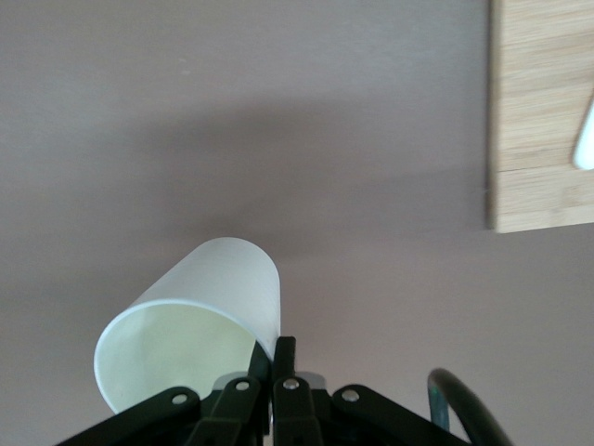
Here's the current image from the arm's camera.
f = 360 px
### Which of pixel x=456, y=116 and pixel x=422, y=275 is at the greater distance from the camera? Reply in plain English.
Pixel x=422, y=275 is deeper.

